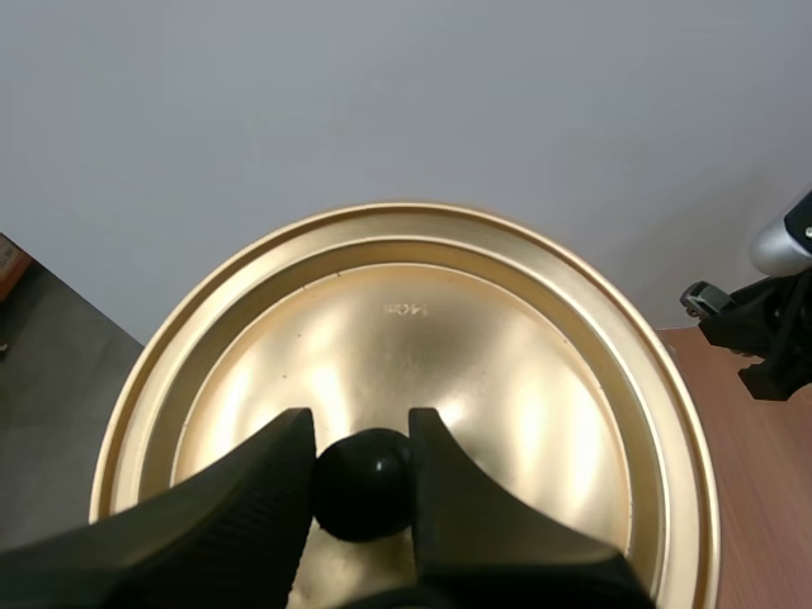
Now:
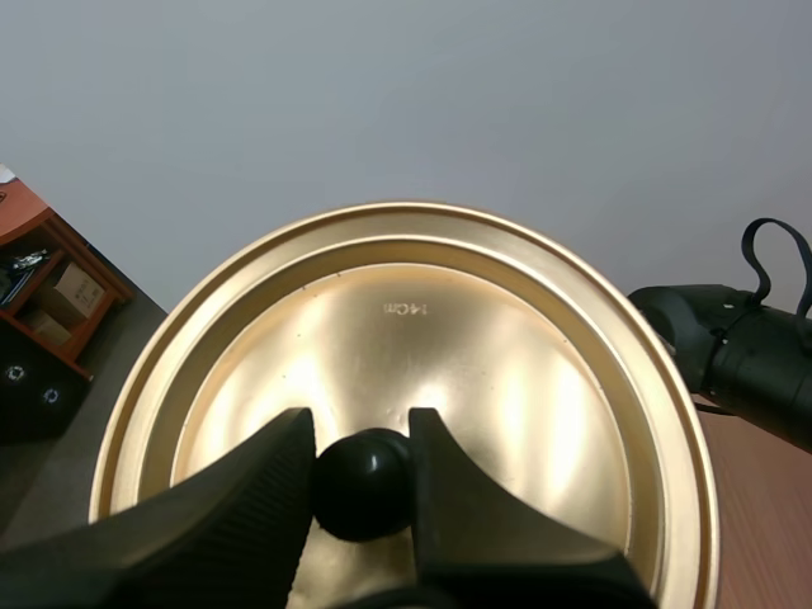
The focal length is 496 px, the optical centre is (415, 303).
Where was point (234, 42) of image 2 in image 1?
out of view
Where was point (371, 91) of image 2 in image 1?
[302, 51]
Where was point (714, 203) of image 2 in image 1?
[666, 195]
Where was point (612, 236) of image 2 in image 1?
[561, 225]
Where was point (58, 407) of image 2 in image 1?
out of view
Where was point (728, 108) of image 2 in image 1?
[687, 96]
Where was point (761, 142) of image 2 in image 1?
[716, 135]
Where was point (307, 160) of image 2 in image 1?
[230, 126]
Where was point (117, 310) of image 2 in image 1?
[34, 274]
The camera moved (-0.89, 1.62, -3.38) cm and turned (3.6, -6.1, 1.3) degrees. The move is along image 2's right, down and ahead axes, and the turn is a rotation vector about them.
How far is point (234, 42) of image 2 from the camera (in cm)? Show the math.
In image 1: out of view, so can't triangulate
Depth by eye ≈ 35.6 cm
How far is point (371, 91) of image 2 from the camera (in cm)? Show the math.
In image 1: (302, 51)
Lens distortion: small
With the camera's turn undone = (302, 51) rotated by (-3.6, 6.1, -1.3) degrees = (354, 95)
Disparity in x = 354 - 371 = -17 px
Pixels from centre = 354 - 415 = -61 px
Depth = (focal length · move right - pixels from centre · move ahead) / disparity = (496 · (-0.89) - (-61) · (-3.38)) / (-17) = (-441.44 - 206.18) / (-17) = -647.62 / (-17) = 38.1 cm
